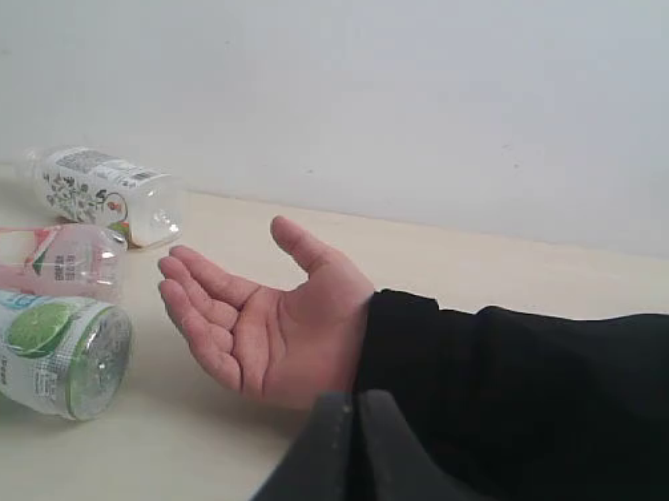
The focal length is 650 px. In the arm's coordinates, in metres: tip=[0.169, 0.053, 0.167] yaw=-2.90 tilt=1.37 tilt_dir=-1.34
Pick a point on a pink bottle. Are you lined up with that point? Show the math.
Pink bottle: pixel (73, 259)
Where the gripper would land if it went straight down: below the picture
Error right in the picture ≈ -0.177 m
Error up in the picture ≈ 0.300 m
Picture right, in the arm's axes = (cos(yaw), sin(yaw)) = (cos(-2.90), sin(-2.90)) = (-0.971, -0.239)
Picture up, in the arm's axes = (-sin(yaw), cos(yaw)) = (0.239, -0.971)
Move = error right * picture right + error up * picture up = -0.177 * (-0.971, -0.239) + 0.300 * (0.239, -0.971) = (0.244, -0.249) m
Goal = tip + move = (0.169, 0.053) + (0.244, -0.249) = (0.413, -0.196) m
Length of the move = sqrt(0.244^2 + (-0.249)^2) = 0.349 m
Lined up (within 0.02 m)? 0.349 >= 0.02, so no
